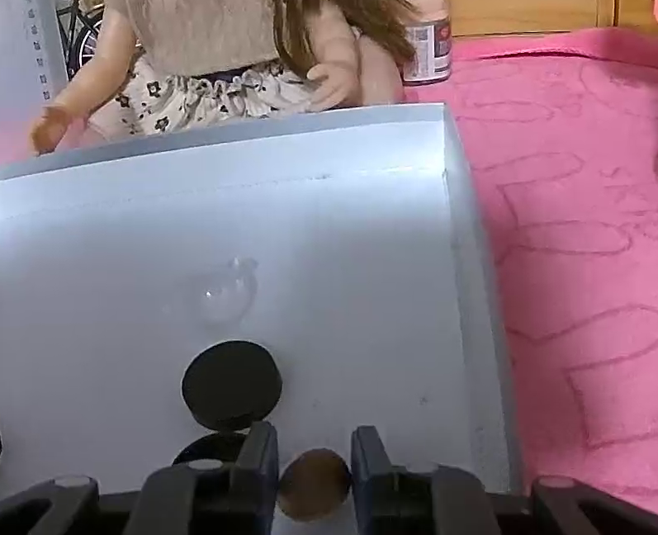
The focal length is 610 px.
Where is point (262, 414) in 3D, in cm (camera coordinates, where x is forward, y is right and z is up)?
(19.6, -2.2, -4.8)

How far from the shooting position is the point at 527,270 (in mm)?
232

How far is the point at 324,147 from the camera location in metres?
0.276

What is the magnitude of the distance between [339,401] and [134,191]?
0.159 metres

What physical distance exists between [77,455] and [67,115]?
20.0cm

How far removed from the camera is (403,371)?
0.203 metres

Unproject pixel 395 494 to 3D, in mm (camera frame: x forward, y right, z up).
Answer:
(96, 11, -37)

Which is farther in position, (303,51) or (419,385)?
(303,51)

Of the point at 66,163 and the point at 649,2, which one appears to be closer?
the point at 66,163

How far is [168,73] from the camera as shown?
13.26 inches

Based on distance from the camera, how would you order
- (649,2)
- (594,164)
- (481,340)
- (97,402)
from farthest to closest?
(649,2), (594,164), (97,402), (481,340)

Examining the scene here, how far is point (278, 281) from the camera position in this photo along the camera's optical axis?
0.793 feet

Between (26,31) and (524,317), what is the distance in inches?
12.38

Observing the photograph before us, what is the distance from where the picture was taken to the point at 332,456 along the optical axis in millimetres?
157

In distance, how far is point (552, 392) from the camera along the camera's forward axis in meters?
0.190

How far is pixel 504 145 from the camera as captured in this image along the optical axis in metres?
0.297

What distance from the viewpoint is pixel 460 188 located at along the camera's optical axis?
233 mm

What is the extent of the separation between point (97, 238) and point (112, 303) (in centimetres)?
4.8

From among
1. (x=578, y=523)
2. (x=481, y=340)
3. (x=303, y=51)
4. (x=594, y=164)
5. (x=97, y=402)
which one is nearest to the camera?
(x=578, y=523)

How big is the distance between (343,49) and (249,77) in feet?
0.201

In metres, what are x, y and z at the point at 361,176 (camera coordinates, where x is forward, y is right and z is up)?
(0.279, 0.015, 0.042)

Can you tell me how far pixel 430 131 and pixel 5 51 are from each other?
260 mm
